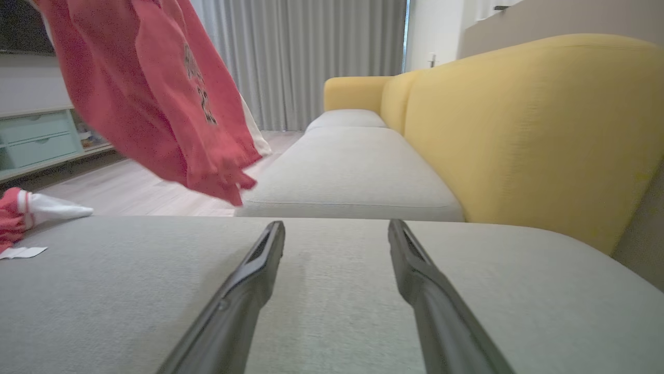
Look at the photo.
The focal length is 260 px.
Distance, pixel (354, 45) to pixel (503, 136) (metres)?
~3.324 m

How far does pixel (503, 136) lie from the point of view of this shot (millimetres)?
~511 mm

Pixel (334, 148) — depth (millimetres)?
~935 mm

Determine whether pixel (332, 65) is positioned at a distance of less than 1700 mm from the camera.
nope

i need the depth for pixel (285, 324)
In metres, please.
~0.228 m

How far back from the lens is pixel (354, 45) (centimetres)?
~322.4 cm

